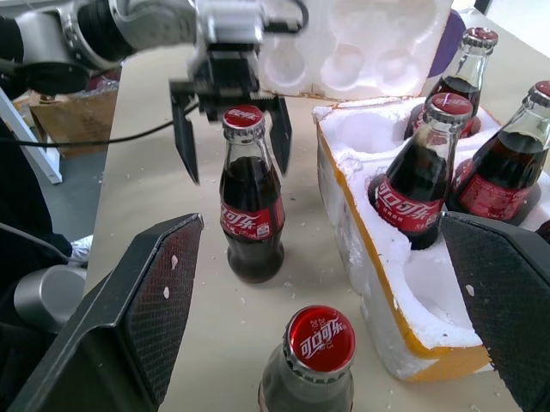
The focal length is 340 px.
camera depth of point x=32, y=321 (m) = 0.413
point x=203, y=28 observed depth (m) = 0.264
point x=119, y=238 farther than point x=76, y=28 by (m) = 0.055
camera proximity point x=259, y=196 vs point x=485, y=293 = point x=485, y=293
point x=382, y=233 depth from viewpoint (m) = 0.257
